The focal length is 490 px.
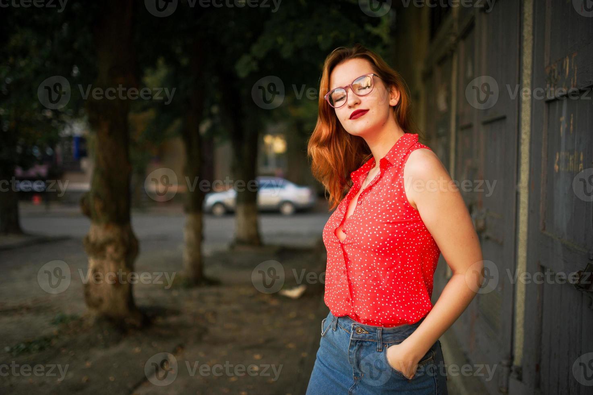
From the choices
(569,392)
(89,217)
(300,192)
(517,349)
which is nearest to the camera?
(569,392)

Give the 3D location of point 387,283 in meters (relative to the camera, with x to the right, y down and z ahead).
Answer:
(0.31, 0.29, 1.64)

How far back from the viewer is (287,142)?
29641mm

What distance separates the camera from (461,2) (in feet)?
14.4

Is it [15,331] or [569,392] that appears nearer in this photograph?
[569,392]

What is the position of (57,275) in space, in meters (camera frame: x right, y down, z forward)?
(-4.58, 1.49, 9.30)

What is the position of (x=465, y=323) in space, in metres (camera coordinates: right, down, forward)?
(1.49, 1.11, 4.30)

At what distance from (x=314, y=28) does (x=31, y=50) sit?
7411mm

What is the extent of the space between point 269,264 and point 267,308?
366cm

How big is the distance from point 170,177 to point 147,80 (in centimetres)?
892

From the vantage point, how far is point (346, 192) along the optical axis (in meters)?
2.21

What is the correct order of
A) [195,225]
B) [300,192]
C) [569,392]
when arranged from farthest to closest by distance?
1. [300,192]
2. [195,225]
3. [569,392]

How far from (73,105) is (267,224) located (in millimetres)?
10396

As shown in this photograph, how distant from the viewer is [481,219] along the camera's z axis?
148 inches

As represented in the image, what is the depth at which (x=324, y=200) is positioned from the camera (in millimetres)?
27109

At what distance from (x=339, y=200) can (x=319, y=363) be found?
0.71 meters

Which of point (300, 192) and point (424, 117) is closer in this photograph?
point (424, 117)

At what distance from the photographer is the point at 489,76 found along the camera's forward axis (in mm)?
3525

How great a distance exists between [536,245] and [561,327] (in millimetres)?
466

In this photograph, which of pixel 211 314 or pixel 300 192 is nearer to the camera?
pixel 211 314

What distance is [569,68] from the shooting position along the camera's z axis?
2.03m

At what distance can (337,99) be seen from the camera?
1.89m

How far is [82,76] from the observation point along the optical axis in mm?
8156
